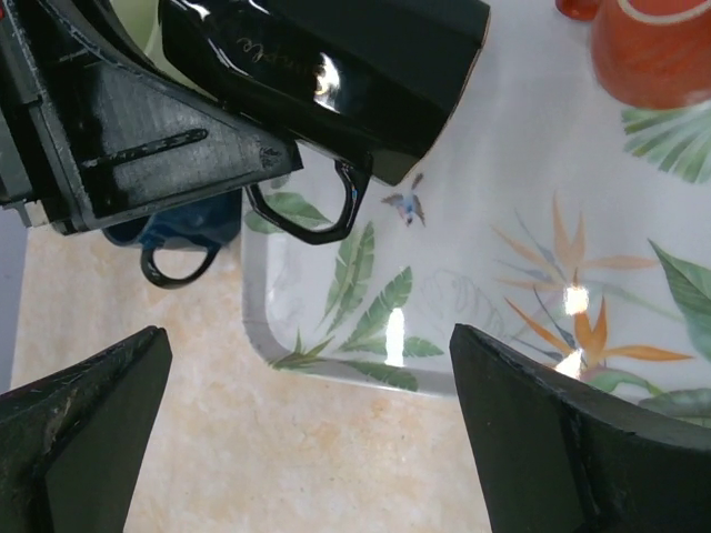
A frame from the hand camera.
Q1. Check the distance from my fingertips to the leaf-printed tray at [582, 230]. No need to be exact.
A1. 159 mm.

Q2. Looking down from my wrist, is the navy mug at [199, 224] off to my left? Yes or no?
A2. Yes.

Q3. The gripper must shift which way to line up with the orange mug at [677, 49], left or right?
A3. Right.

Q4. How far is the orange mug at [677, 49] from where the picture was taken? No need to be exact.
A4. 177 mm.

